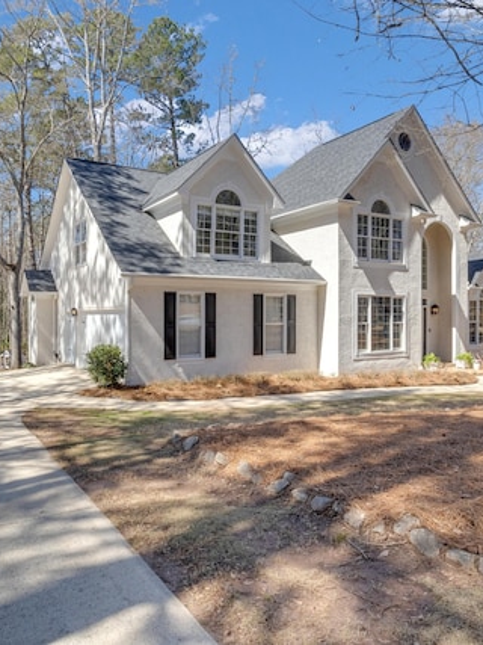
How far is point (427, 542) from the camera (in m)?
3.40
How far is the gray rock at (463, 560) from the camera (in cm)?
320.7
